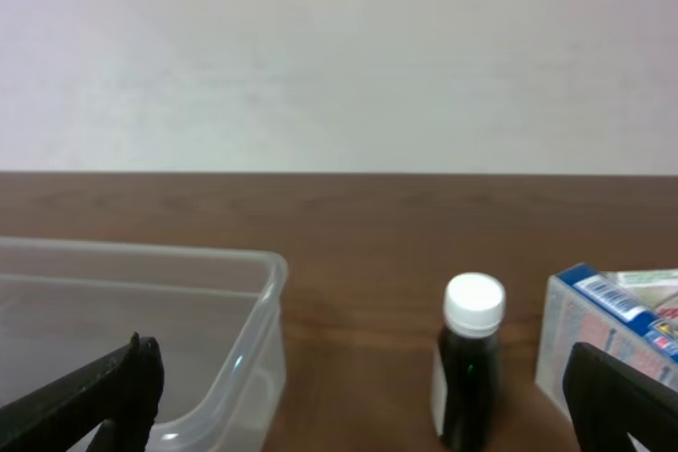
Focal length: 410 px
(1) On which side of the dark bottle near (470,358), right or left as the camera sees it, should a brace go so it doesn't tip when the gripper pulls it sideways?
A. right
B. left
Solution: B
(2) Suppose a robot drags the dark bottle near (470,358) a little to the left. Relative to the image, is that toward the centre or away from the centre?
A. away from the centre
B. toward the centre
Solution: B
